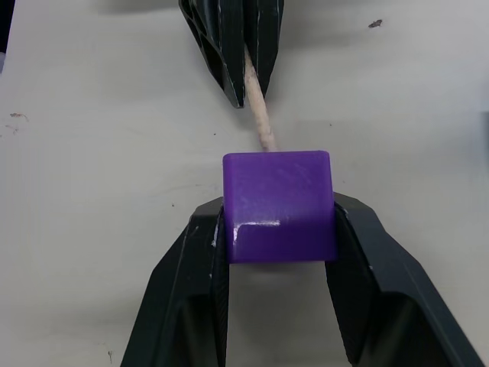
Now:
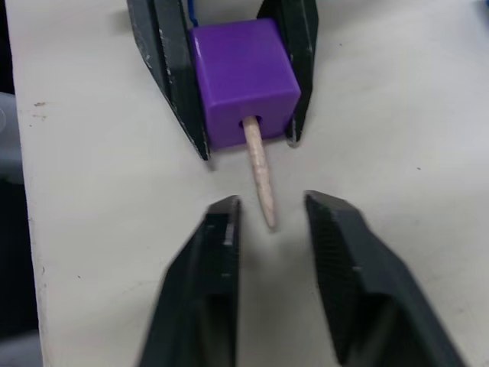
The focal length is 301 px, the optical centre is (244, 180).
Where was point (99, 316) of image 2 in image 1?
out of view
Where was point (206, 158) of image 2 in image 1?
moved
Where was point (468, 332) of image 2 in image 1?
out of view
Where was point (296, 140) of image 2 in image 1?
moved
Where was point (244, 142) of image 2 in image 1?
moved
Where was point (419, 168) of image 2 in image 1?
hidden
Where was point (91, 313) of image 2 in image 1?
out of view
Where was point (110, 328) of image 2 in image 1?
out of view
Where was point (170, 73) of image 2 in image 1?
moved
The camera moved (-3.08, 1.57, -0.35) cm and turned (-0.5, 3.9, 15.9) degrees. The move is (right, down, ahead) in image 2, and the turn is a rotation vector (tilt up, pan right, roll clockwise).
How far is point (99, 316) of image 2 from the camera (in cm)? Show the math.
Match in image 1: out of view, so can't triangulate
Estimated depth ≈ 9.4 cm
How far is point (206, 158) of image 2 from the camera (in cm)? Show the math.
Match in image 1: it moved, so can't triangulate
Estimated depth ≈ 10.2 cm
